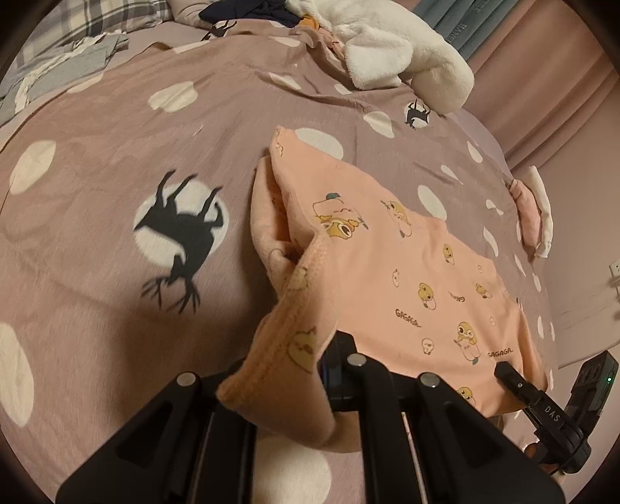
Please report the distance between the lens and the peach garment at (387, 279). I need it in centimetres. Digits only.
15.8
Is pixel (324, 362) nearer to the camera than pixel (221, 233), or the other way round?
pixel (324, 362)
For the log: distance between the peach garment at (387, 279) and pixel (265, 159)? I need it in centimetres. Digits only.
14.2
